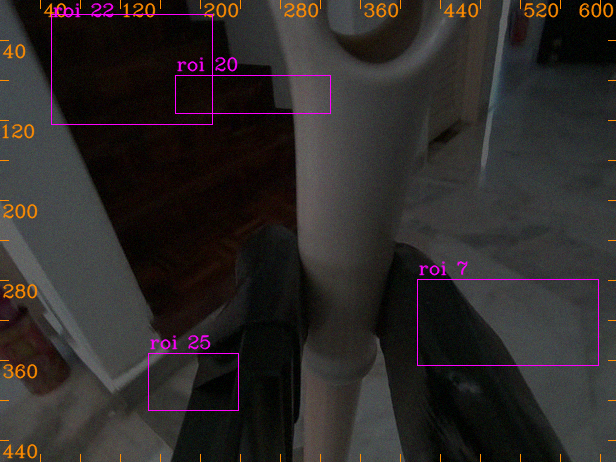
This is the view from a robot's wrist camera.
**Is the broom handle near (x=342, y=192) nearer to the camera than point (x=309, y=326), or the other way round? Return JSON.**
{"estimate": "broom handle near (x=342, y=192)"}

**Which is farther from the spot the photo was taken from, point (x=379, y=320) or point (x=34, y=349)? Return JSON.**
{"estimate": "point (x=34, y=349)"}

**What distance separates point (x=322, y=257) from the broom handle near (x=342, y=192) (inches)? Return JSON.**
{"estimate_in": 0.6}

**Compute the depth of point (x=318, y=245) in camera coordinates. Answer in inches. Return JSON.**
{"estimate_in": 3.0}

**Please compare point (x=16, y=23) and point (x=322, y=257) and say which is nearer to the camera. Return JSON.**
{"estimate": "point (x=322, y=257)"}

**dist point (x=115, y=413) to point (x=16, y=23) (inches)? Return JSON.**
{"estimate_in": 32.9}

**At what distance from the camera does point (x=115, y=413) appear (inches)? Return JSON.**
{"estimate_in": 37.6}

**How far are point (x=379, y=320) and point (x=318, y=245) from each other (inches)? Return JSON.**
{"estimate_in": 1.2}

